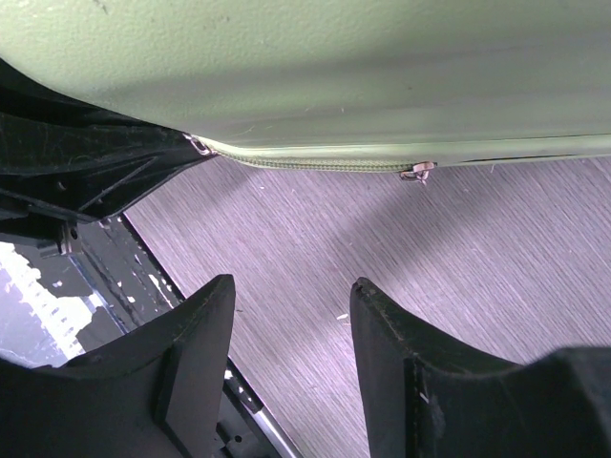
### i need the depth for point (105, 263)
Roughly 0.344 m.

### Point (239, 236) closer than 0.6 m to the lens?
yes

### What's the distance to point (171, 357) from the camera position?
The camera is 0.077 m from point (171, 357).

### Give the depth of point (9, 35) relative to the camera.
That's 0.072 m.

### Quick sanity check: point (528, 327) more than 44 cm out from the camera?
no

